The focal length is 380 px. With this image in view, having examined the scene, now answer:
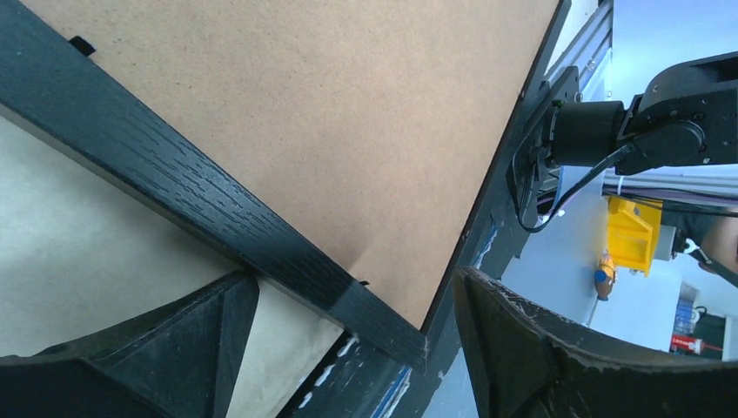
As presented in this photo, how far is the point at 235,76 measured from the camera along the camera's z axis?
0.427 feet

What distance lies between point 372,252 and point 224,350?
0.339 ft

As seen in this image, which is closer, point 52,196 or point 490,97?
point 52,196

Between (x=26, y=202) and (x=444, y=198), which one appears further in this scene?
(x=444, y=198)

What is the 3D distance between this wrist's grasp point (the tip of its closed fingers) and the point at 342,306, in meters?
0.038

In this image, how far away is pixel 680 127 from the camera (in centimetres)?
27.5

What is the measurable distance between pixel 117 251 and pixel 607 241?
2.870 ft

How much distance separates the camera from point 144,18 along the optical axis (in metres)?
0.107

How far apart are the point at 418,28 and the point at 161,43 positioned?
0.139 meters

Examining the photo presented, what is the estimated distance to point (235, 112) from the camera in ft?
0.433

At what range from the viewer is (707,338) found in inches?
97.66

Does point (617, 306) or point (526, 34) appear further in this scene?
point (617, 306)

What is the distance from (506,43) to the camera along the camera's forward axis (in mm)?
296

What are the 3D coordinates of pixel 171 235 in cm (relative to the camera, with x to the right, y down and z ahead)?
(-6.8, 0.8, 12.4)

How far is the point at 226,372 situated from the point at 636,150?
338mm

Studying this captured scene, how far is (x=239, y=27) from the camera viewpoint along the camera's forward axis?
12.9cm

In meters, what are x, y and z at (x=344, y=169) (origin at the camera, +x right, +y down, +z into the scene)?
(-0.015, -0.021, 0.179)

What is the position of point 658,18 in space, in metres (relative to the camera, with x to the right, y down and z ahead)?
(0.384, -0.262, 0.501)

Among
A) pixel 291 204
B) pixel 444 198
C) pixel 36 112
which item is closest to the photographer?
pixel 36 112

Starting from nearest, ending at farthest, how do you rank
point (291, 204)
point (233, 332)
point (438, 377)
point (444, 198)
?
1. point (233, 332)
2. point (291, 204)
3. point (444, 198)
4. point (438, 377)

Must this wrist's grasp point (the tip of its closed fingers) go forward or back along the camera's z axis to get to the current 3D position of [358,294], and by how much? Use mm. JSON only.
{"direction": "forward", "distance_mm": 40}

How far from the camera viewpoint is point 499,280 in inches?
13.55

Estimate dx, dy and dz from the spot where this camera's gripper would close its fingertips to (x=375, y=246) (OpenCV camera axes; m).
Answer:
(0.008, -0.006, 0.058)

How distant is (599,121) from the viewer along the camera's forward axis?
0.334 meters

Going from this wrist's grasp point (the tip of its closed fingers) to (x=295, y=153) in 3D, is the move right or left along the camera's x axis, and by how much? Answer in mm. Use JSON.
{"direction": "left", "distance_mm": 25}

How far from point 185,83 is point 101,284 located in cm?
6.7

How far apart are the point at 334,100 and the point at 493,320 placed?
0.114 m
